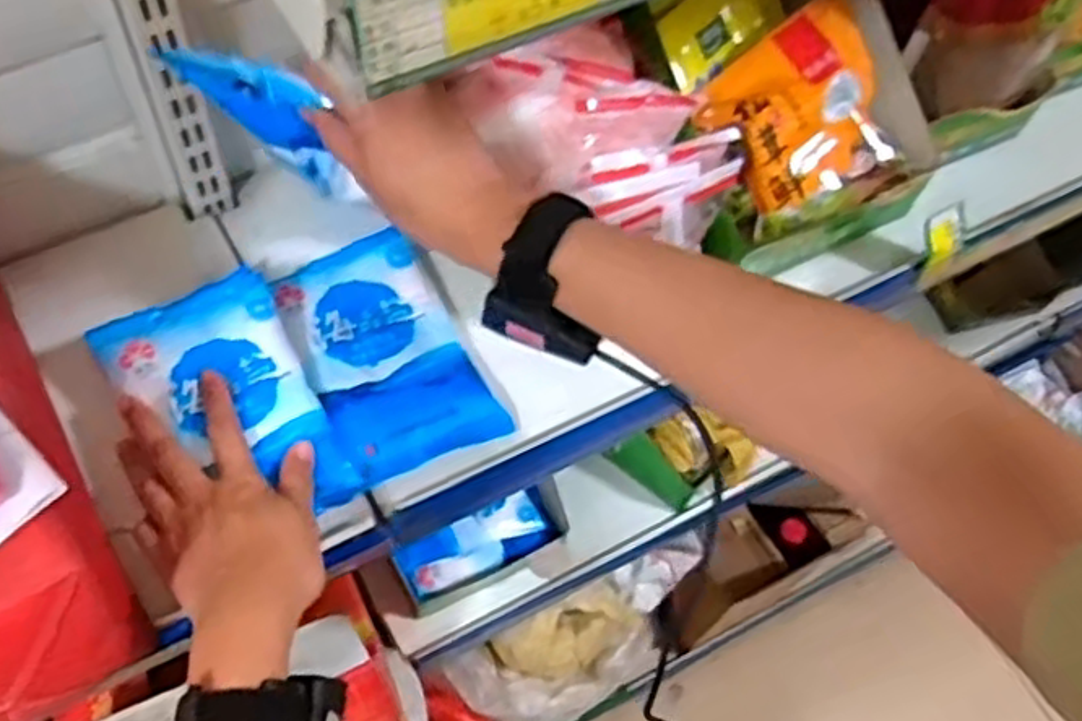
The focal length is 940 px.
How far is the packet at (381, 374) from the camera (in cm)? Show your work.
Edge pixels: (341, 249), (439, 458)
Real size ≈ 15.4 cm
Size in the image = √((439 - 341)² + (458 - 249)²) = 231 px
Distance = focal length · real size / size in the image = 940 · 15.4 / 231 = 62.7 cm
